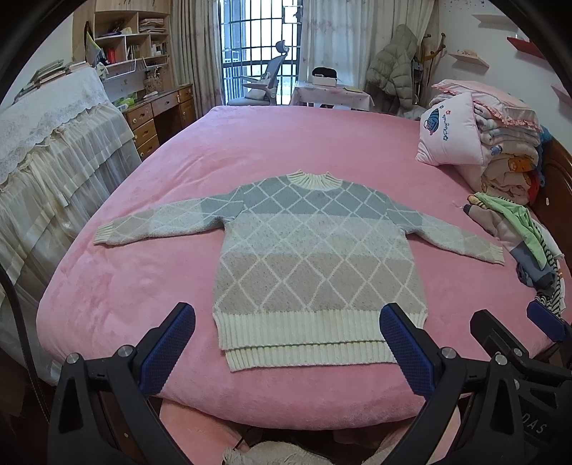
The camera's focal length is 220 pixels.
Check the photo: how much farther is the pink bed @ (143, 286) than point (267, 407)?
12.3cm.
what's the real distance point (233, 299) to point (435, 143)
103.1cm.
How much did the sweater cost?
Can't tell from the photo.
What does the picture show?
A diamond-patterned sweater lies spread out on a pink bed in a bedroom, with a pile of bedding, a desk and a window around it and dark gripper parts in the foreground.
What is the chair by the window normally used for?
It is normally used for sitting on.
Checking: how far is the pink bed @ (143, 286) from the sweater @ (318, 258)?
37.3cm.
